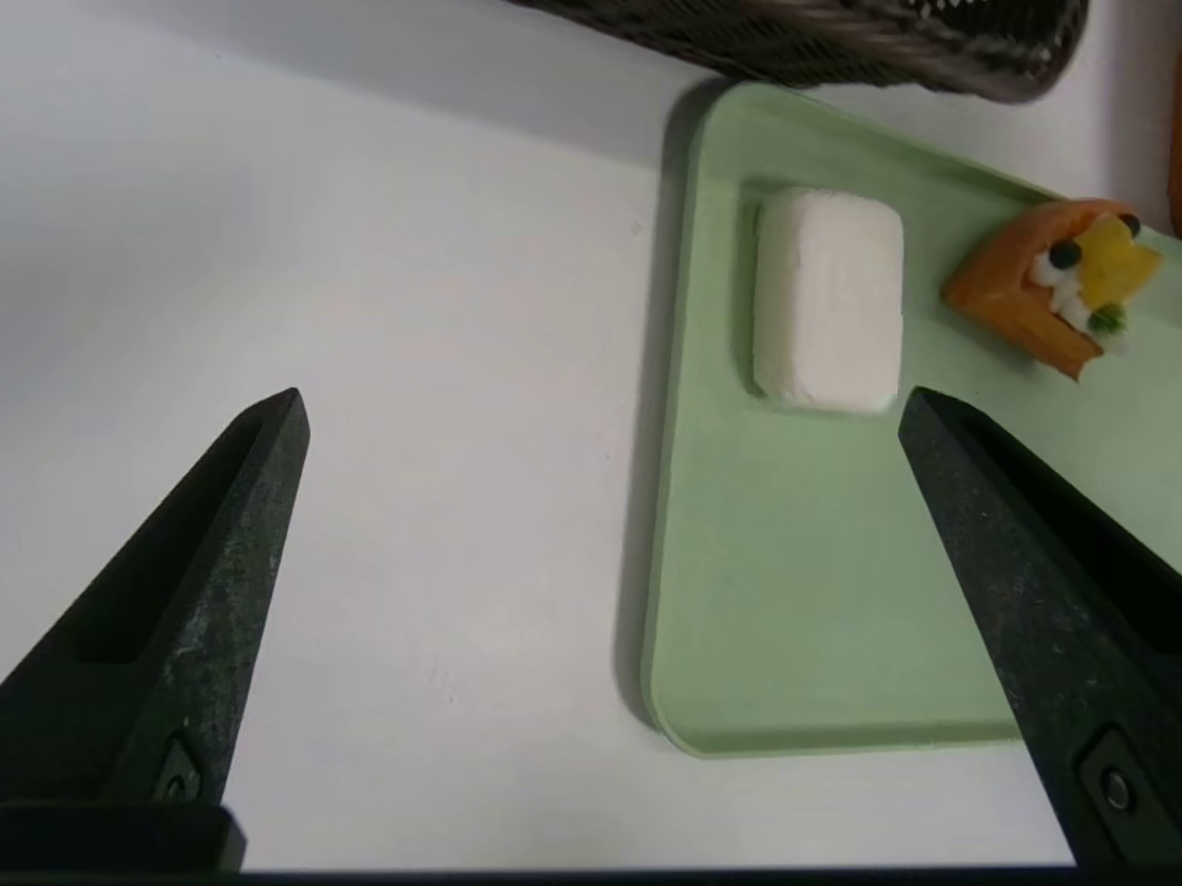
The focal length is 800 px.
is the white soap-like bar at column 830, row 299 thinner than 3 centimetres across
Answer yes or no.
No.
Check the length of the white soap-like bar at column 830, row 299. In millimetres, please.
Around 86 millimetres.
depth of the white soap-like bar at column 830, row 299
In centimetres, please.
Around 30.7 centimetres.
